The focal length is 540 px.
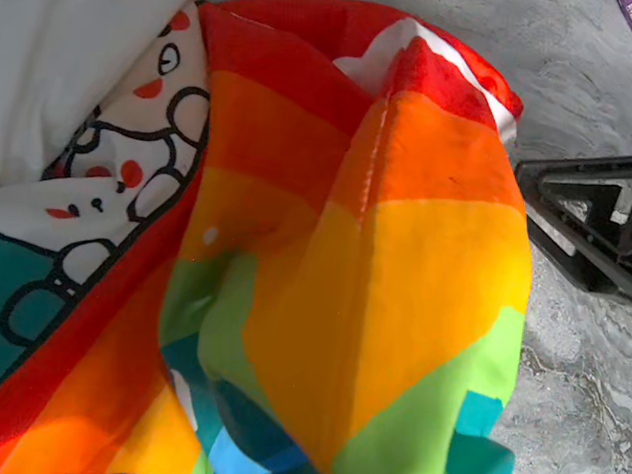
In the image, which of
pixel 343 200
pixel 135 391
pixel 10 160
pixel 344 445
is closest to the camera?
pixel 344 445

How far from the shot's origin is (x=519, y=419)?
16.10 inches

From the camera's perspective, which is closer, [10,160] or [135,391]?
[135,391]

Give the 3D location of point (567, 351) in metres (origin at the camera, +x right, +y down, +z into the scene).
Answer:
(0.214, 0.089, 0.440)

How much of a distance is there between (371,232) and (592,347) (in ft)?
1.43

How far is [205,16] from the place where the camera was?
0.25m

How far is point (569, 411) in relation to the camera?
1.433 feet

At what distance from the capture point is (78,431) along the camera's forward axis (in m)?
0.19

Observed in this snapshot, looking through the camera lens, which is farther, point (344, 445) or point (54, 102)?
point (54, 102)

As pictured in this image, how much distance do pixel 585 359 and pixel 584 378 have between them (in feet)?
0.05

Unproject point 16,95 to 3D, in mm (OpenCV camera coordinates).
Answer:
(-132, -60, 251)

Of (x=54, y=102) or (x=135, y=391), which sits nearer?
(x=135, y=391)

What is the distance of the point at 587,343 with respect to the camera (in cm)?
45.4

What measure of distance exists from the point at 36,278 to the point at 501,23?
380mm

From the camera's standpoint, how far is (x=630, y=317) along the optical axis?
487mm

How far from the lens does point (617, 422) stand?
0.47 metres

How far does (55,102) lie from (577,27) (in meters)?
0.45

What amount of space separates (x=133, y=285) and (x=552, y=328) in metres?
0.35

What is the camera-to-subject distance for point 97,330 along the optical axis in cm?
19.5

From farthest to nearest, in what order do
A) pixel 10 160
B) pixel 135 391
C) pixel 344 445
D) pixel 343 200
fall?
pixel 10 160, pixel 135 391, pixel 343 200, pixel 344 445

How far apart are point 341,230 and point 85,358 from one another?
124 mm

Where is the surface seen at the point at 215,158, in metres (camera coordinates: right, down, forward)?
(-0.033, -0.025, 0.185)

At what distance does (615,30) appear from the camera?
1.661 feet
